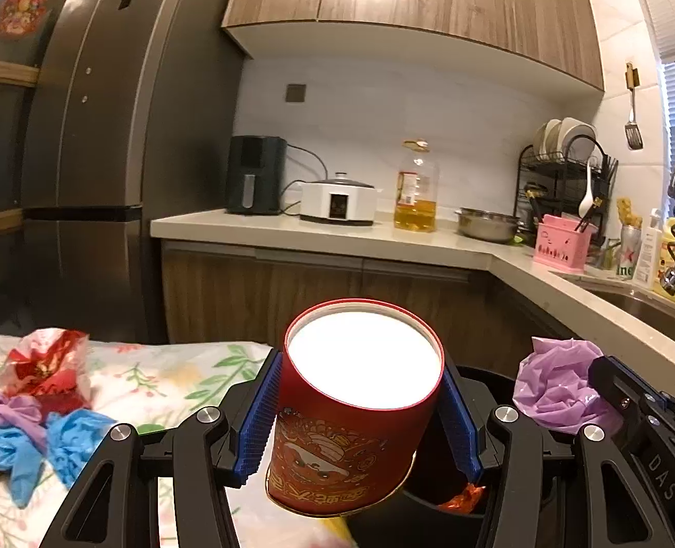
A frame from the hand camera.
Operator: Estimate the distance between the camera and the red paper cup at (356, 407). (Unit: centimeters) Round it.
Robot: 8 cm
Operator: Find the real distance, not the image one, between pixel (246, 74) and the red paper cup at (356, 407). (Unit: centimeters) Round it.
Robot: 156 cm
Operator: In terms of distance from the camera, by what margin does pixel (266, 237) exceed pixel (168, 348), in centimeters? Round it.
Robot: 32 cm
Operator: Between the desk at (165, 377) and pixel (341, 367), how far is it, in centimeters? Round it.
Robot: 42 cm
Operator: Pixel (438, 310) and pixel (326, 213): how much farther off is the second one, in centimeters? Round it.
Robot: 18 cm
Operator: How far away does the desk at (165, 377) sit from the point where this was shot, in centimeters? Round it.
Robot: 40 cm
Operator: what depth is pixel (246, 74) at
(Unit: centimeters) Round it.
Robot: 122 cm
